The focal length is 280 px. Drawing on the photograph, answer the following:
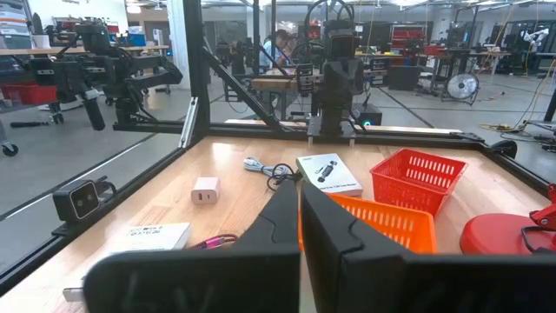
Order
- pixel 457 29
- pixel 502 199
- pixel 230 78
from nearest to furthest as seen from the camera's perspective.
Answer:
pixel 502 199 < pixel 230 78 < pixel 457 29

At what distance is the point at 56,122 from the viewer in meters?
3.73

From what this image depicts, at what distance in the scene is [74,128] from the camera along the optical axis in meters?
3.54

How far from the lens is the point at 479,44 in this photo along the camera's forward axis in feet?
14.00

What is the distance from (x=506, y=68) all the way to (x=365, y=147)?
5.25m

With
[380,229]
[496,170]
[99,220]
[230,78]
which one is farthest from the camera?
[230,78]

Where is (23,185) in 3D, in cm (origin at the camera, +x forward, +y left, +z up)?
(212.9, 192.4, -22.2)

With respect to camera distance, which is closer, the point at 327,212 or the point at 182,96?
the point at 327,212

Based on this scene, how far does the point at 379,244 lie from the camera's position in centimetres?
6.5

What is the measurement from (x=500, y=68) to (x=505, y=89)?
463mm

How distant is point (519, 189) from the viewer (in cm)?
52.2

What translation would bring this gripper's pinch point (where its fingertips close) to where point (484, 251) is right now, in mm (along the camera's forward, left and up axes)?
(226, -237, -95)

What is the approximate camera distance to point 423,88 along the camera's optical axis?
455.0 cm

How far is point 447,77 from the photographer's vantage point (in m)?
4.39

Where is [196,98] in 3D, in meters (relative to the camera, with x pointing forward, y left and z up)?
(0.770, 0.218, 0.156)

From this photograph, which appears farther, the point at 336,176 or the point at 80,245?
the point at 336,176

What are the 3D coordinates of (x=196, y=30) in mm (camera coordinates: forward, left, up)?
(711, 202, 316)

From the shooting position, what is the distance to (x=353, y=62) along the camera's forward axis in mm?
560

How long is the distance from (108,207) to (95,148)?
293.0cm

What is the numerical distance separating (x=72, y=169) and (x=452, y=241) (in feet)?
9.27

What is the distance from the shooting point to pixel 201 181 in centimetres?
48.7

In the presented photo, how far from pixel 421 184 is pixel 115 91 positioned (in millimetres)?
797

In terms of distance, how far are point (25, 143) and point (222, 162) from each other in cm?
346.9

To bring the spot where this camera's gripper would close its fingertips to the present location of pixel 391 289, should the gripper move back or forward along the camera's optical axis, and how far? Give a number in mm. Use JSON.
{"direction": "back", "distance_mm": 65}

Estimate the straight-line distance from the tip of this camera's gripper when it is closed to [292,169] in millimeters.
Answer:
493

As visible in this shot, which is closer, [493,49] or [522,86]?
[493,49]

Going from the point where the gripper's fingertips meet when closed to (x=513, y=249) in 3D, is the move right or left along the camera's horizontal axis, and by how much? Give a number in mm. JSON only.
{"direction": "right", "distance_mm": 269}
